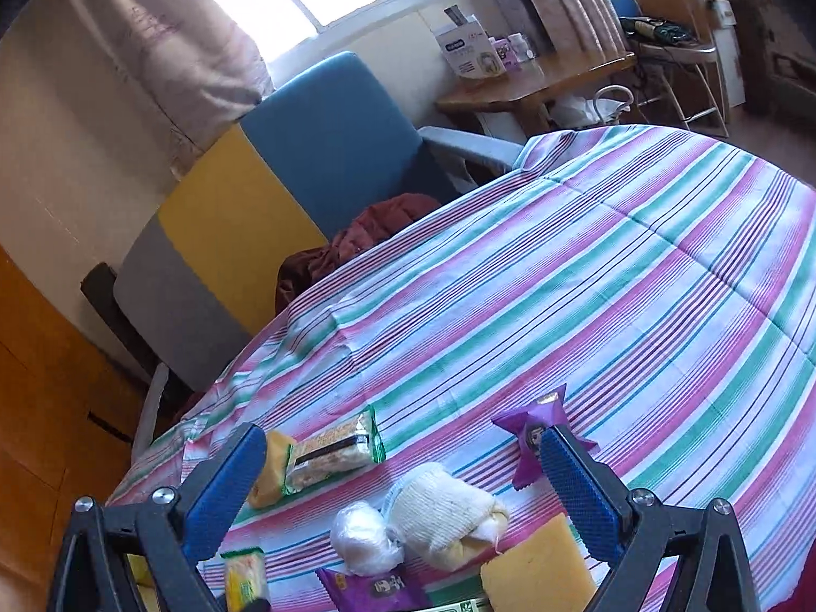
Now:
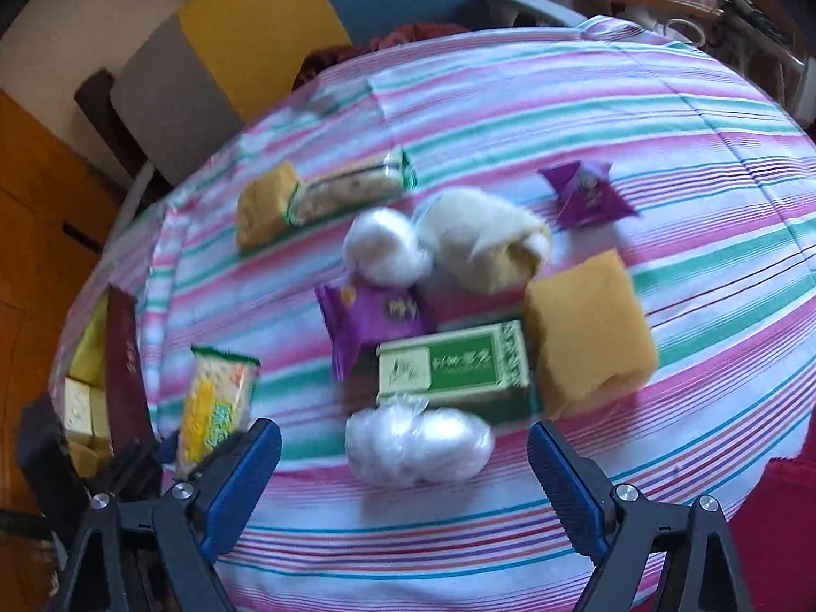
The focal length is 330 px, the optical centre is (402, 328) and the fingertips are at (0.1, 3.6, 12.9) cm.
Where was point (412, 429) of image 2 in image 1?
out of view
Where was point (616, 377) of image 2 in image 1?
out of view
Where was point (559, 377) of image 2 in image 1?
out of view
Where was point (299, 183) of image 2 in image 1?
[291, 446]
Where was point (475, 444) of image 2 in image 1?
out of view
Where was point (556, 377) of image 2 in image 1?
out of view
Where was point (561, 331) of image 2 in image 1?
[510, 605]
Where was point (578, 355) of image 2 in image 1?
out of view
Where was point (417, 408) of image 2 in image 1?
out of view
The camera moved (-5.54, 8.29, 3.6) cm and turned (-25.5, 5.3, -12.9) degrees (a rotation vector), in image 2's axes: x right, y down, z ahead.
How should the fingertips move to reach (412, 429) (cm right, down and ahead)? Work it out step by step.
Same point in image 1: out of view, so can't triangulate
Depth ≈ 14.2 cm
Right of the camera ≈ 0.5 cm
Down from the camera ≈ 4.5 cm
Offset = (right, down, depth) − fingertips = (0.5, 4.5, 14.2) − (0.1, 3.6, 12.9) = (0.4, 0.9, 1.3) cm
Between the fingers? maybe
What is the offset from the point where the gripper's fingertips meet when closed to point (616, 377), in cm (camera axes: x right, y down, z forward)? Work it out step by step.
Same point in image 1: out of view, so can't triangulate
Depth ≈ 11.8 cm
Right of the camera ≈ 9.2 cm
Down from the camera ≈ 2.1 cm
Offset = (right, down, depth) − fingertips = (9.2, 2.1, 11.8) − (0.1, 3.6, 12.9) = (9.1, -1.5, -1.1) cm
Between the fingers? no
